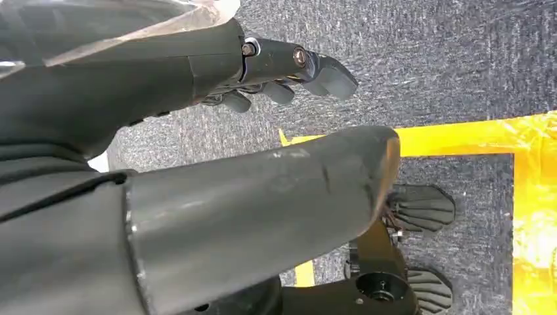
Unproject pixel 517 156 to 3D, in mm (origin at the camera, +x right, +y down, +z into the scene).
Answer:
(431, -5, 508)

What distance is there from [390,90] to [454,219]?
0.301m

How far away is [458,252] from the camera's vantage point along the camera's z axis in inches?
22.82

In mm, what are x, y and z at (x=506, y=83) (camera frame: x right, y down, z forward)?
(410, -137, 505)

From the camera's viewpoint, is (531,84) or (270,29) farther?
(270,29)

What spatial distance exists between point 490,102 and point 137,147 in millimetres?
1294

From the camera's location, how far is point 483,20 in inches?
20.26

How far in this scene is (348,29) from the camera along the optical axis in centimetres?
66.5

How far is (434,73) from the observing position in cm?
57.0

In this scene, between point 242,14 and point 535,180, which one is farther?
point 242,14

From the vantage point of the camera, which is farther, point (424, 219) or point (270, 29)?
point (270, 29)

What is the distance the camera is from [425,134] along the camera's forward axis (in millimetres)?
593

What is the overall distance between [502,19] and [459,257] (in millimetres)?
457

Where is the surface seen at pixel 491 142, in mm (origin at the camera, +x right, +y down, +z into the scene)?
(399, -31, 527)

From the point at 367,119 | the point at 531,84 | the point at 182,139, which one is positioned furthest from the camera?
the point at 182,139

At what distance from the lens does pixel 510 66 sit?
1.637 ft

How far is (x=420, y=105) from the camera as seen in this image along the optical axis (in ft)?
1.940

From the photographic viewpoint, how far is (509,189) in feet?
1.703

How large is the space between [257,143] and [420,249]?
51.4 centimetres

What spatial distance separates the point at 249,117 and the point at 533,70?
662 millimetres

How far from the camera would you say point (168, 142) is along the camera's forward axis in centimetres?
115.6

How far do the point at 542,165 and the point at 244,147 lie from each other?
708 mm

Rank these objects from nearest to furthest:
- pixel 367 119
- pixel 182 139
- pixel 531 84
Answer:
pixel 531 84, pixel 367 119, pixel 182 139
